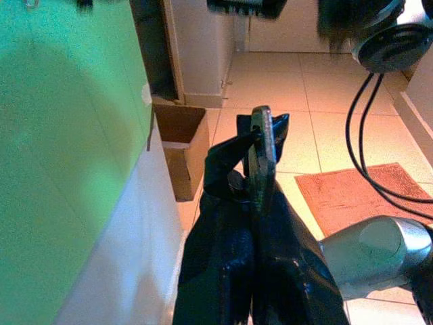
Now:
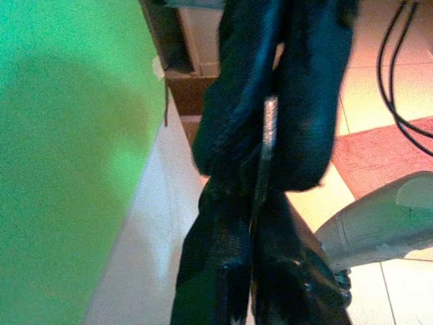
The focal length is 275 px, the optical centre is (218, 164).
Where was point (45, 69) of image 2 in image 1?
[38, 85]
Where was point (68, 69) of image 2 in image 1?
[60, 87]
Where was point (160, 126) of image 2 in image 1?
[142, 151]
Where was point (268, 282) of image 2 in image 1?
on the gripper
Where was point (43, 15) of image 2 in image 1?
[44, 34]
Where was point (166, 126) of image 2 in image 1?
[148, 150]
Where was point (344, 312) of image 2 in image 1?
on the gripper
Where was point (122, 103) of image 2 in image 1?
[108, 124]
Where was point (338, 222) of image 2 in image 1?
hidden
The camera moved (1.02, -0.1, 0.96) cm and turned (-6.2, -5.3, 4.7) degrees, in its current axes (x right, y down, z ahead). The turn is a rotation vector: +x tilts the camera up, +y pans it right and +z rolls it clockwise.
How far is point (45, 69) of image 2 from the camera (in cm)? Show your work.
Same point in image 1: (38, 85)
Lens distortion: small
With the camera's turn undone = (38, 85) rotated by (6.2, 5.3, -4.7) degrees = (60, 71)
Parallax in x = 60 − 45 = 15 px
Pixels from centre = 60 − 218 = -158 px
Depth = (focal length × move right − pixels from centre × move ahead) / parallax = (275 × 1.02 − (-158) × 0.96) / 15 = (280.5 − (-151.68)) / 15 = 432.18 / 15 = 28.8 cm
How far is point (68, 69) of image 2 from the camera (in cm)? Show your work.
Same point in image 1: (60, 87)
Lens distortion: small
With the camera's turn undone = (60, 87) rotated by (6.2, 5.3, -4.7) degrees = (81, 71)
Parallax in x = 81 − 68 = 13 px
Pixels from centre = 81 − 218 = -137 px
Depth = (focal length × move right − pixels from centre × move ahead) / parallax = (275 × 1.02 − (-137) × 0.96) / 13 = (280.5 − (-131.52)) / 13 = 412.02 / 13 = 31.7 cm
